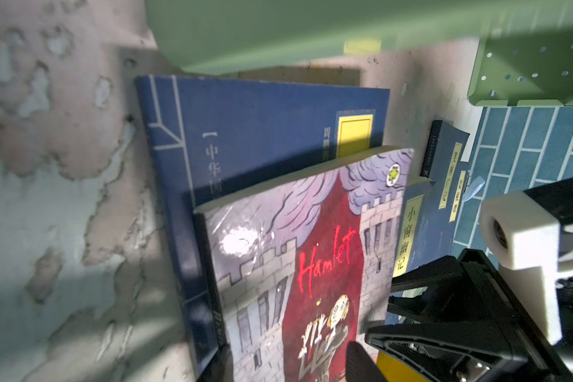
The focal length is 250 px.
Going 10 cm along the direction the fingers point: short of the yellow label at pixel (458, 146) still?
yes
Homework: in the wrist camera image, how far above or below the gripper axis is the yellow label at pixel (458, 146)? Give it in centimetres. Tell me briefly.
Should be 0.4 cm up.
How far is the yellow label at pixel (458, 146) laterally from where the fingertips are? Give it in centimetres. Tell me briefly.
Just about 25.3 cm right.
